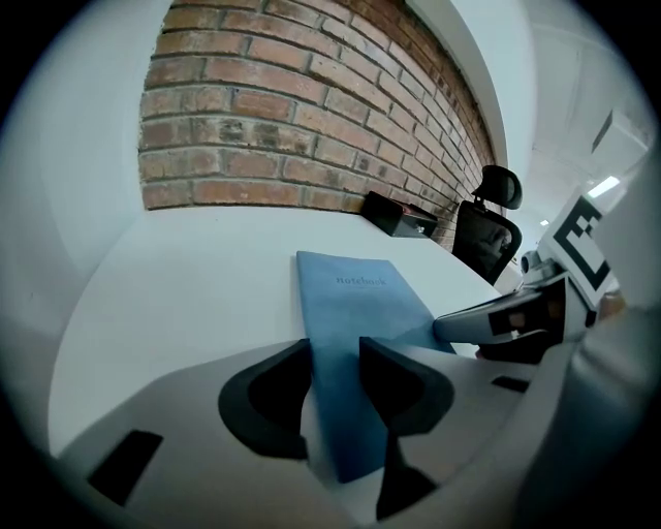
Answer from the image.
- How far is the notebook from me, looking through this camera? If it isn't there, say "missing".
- 15.7 cm
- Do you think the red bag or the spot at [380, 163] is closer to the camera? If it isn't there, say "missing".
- missing
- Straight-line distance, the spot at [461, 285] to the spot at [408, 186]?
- 40.2 cm
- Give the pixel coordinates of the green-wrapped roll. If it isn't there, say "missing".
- missing
